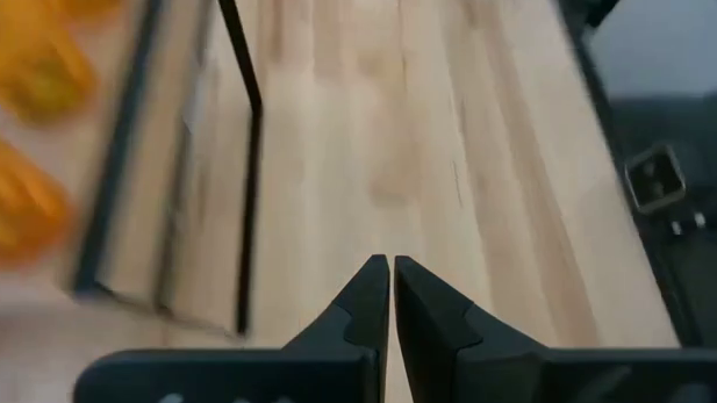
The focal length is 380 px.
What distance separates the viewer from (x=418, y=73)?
0.374m

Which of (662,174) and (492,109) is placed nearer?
(662,174)

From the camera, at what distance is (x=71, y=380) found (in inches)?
9.39

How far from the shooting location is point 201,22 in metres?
0.188

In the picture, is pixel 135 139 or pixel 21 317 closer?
pixel 135 139

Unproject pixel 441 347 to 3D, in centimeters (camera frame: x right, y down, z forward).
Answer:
(1.4, 2.5, 6.4)

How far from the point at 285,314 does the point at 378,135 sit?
172 mm

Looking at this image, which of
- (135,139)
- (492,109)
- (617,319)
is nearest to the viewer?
(135,139)

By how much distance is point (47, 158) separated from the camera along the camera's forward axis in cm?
14.6

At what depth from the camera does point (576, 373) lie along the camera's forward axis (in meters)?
0.035

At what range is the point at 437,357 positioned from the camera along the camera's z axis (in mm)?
66

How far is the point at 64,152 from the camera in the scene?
0.147m

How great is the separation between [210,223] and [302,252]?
7.5 cm

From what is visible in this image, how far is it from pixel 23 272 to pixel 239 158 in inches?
7.85

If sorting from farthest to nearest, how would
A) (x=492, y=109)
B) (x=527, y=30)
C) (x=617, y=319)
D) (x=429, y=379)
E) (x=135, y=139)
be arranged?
1. (x=527, y=30)
2. (x=492, y=109)
3. (x=617, y=319)
4. (x=135, y=139)
5. (x=429, y=379)

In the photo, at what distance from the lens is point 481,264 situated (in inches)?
11.51

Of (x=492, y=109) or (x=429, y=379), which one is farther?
(x=492, y=109)

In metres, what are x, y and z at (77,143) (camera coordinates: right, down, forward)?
(-0.113, -0.023, 0.150)

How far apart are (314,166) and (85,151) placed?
18.5 centimetres

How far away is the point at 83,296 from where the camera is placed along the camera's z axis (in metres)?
0.098

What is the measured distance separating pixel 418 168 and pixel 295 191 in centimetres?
10.7

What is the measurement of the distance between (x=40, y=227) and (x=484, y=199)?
0.944 feet

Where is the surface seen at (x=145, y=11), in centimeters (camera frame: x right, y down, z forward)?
(-8.0, -7.1, 14.0)
